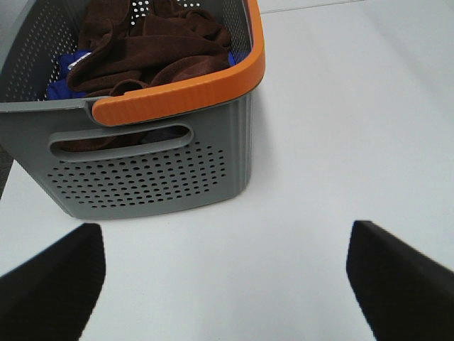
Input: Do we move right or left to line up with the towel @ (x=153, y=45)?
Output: left
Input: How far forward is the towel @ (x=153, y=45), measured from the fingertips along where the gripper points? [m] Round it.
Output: 0.35 metres
